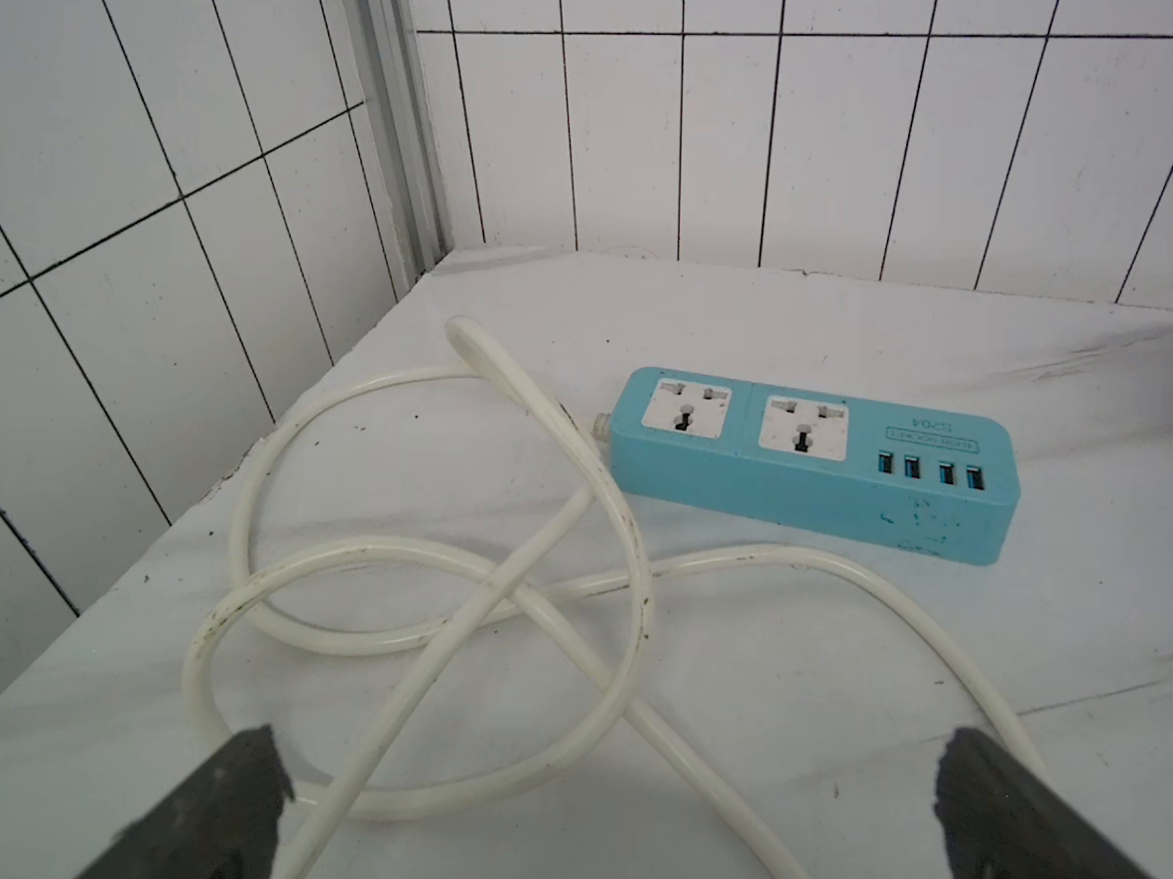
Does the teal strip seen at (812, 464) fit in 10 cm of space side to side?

yep

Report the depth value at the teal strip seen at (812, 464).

25.2 cm

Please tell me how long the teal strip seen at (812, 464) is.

15.0 cm

